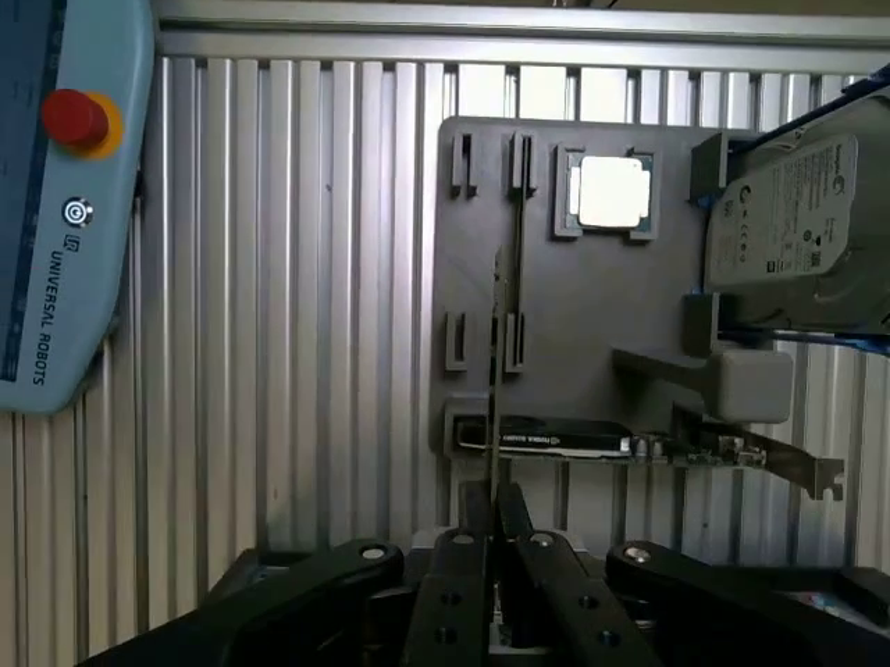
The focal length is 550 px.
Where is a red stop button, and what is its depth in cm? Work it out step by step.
Pixel: (75, 121)
Edge pixels: (75, 91), (75, 147)
Size in pixels = 147 - 91 = 56 px
Real size ~ 2.9 cm
Distance from the camera = focal length * real size / size in pixels = 550 * 2.9 / 56 = 28.5 cm
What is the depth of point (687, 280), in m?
0.349
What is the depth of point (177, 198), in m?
0.351
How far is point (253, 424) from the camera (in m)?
0.356
